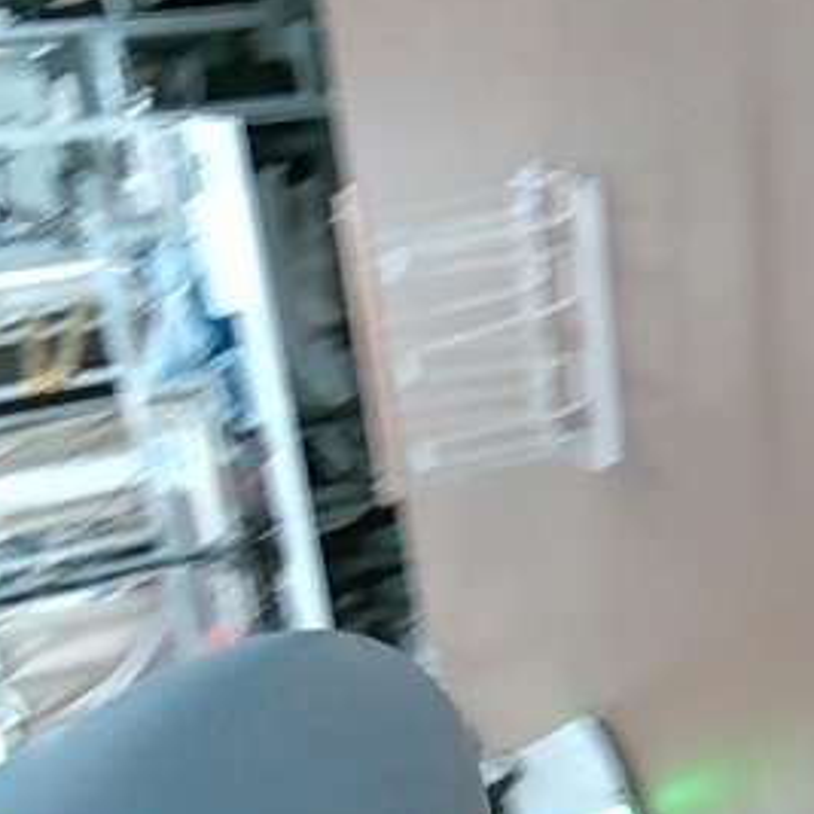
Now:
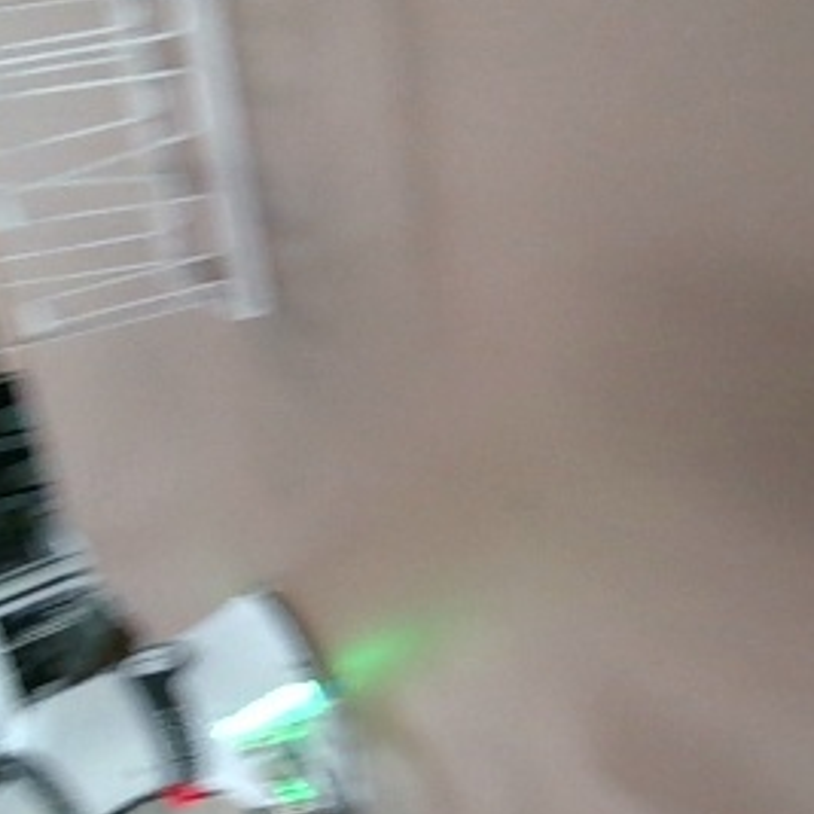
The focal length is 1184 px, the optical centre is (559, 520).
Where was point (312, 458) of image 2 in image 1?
[648, 598]
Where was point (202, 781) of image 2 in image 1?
out of view
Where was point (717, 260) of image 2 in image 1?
out of view
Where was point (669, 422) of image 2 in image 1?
out of view
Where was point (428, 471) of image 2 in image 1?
[753, 619]
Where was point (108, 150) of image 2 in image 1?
[497, 316]
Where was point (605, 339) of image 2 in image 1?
out of view
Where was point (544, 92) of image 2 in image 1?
out of view
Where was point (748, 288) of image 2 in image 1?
out of view
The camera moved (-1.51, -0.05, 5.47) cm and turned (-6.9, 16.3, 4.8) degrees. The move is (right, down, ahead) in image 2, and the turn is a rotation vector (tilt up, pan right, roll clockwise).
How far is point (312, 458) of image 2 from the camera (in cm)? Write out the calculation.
Same point in image 1: (648, 598)
Lens distortion: small
Without the rotation = (648, 598) rotated by (6.9, -16.3, -4.8) degrees = (308, 461)
Shift in x = 308 - 312 = -4 px, too small to triangulate
Depth ≈ 94.4 cm
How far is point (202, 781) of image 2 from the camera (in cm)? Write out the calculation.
Same point in image 1: out of view, so can't triangulate
Depth ≈ 106.8 cm
